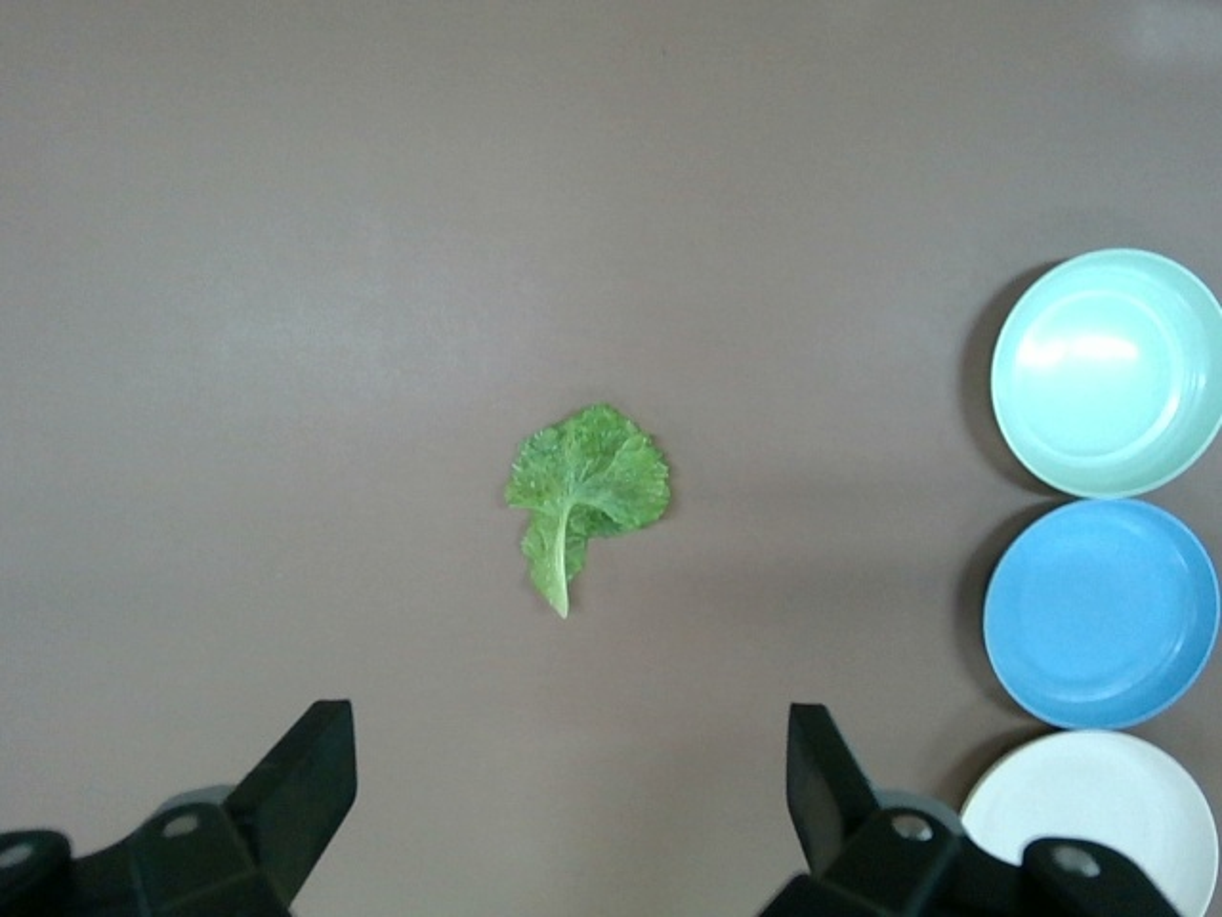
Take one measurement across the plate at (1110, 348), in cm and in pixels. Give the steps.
Physical size ~ 19.7 cm
Edges: (1106, 251), (1106, 495)
Size in the image = 495 - 251 = 244 px
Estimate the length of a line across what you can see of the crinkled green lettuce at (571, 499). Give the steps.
Physical size ~ 14.1 cm
Edges: (524, 551), (639, 428)
Size in the image = sqrt((639 - 524)**2 + (551 - 428)**2) = 168 px
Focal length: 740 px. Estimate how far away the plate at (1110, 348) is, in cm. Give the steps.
Distance from the camera = focal length * physical size / size in the image = 740 * 19.7 / 244 = 59.7 cm
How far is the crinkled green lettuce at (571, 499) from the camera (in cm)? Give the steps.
Distance from the camera = focal length * physical size / size in the image = 740 * 14.1 / 168 = 62.1 cm
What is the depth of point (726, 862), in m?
0.652
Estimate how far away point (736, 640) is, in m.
0.634
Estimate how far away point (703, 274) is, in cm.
60.5
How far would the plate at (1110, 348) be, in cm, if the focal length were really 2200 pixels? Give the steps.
Distance from the camera = focal length * physical size / size in the image = 2200 * 19.7 / 244 = 177.6 cm
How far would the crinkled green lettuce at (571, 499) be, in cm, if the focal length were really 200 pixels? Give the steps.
Distance from the camera = focal length * physical size / size in the image = 200 * 14.1 / 168 = 16.8 cm
